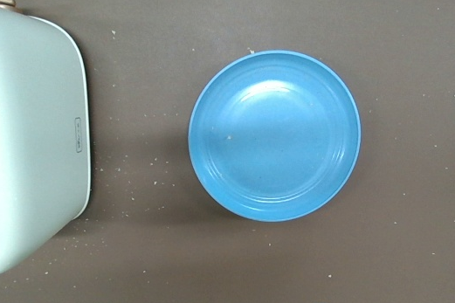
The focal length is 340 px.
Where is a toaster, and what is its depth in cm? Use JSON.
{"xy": [19, 137], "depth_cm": 26.0}
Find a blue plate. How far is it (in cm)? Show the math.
Pixel: (274, 137)
Endpoints: (188, 136), (360, 136)
Apparent size = 360 − 188 = 172 px
Real size ≈ 19.8 cm
Distance from the camera = focal length × real size / apparent size = 340 × 19.8 / 172 = 39.1 cm
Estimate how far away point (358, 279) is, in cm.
47.6
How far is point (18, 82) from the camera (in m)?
0.257
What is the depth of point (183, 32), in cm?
37.5
